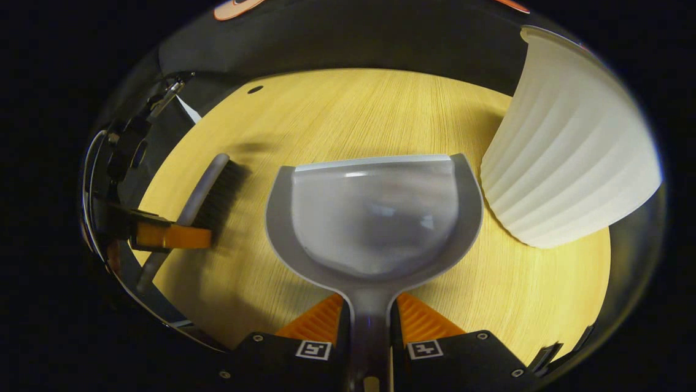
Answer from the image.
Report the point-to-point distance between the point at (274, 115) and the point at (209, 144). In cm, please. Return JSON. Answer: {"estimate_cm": 15.1}
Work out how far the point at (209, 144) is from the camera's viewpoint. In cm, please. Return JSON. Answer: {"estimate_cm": 31.0}
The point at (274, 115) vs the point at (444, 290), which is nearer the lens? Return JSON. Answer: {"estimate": "point at (444, 290)"}
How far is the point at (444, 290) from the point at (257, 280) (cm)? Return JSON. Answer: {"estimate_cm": 18.0}
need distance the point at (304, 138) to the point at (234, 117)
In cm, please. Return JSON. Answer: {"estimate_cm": 22.8}
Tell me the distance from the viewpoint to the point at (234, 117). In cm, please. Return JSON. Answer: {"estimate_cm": 34.3}
